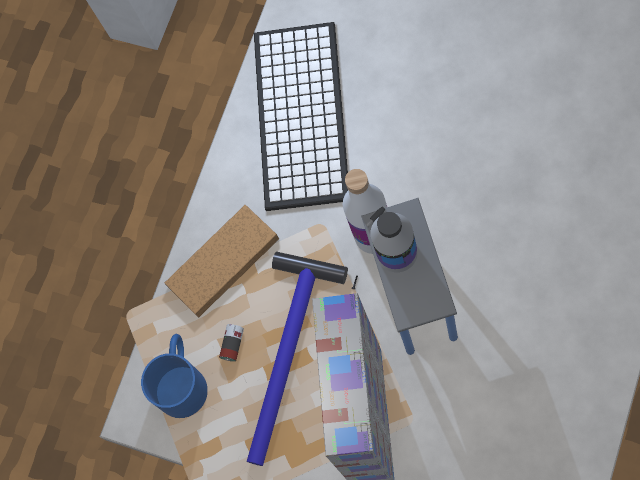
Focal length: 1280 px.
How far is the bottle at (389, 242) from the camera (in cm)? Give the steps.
Real size: about 5.2 cm
Opposite edges: (374, 248), (413, 235)
Size in pixels = sqrt((413 - 374)^2 + (248 - 235)^2) = 41 px
Depth = focal length * real size / size in pixels = 1280 * 5.2 / 41 = 162.3 cm
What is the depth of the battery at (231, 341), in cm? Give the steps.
Real size: about 5.3 cm
Opposite edges: (227, 360), (235, 325)
Size in pixels = sqrt((235 - 227)^2 + (360 - 325)^2) = 36 px
Depth = focal length * real size / size in pixels = 1280 * 5.3 / 36 = 188.4 cm
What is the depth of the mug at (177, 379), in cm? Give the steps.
Real size: about 9.7 cm
Opposite edges: (154, 359), (203, 403)
Size in pixels = sqrt((203 - 154)^2 + (403 - 359)^2) = 66 px
Depth = focal length * real size / size in pixels = 1280 * 9.7 / 66 = 188.1 cm
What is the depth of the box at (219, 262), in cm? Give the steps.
Real size: about 17.0 cm
Opposite edges: (181, 300), (262, 221)
Size in pixels = sqrt((262 - 181)^2 + (300 - 221)^2) = 113 px
Depth = focal length * real size / size in pixels = 1280 * 17.0 / 113 = 192.6 cm
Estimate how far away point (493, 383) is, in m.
1.82
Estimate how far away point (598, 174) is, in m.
1.90
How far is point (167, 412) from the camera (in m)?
1.84
